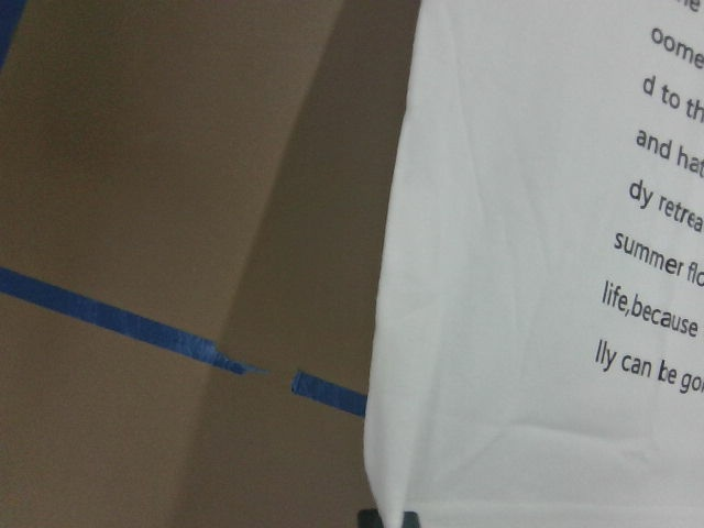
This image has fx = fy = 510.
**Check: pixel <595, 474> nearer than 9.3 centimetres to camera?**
no

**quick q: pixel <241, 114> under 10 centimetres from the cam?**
no

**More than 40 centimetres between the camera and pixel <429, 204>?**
no

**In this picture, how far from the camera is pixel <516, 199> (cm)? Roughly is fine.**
It's 21 centimetres away.

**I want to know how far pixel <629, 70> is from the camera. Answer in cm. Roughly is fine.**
22 centimetres from the camera.

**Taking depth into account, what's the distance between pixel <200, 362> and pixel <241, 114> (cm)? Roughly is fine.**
They're about 11 centimetres apart.

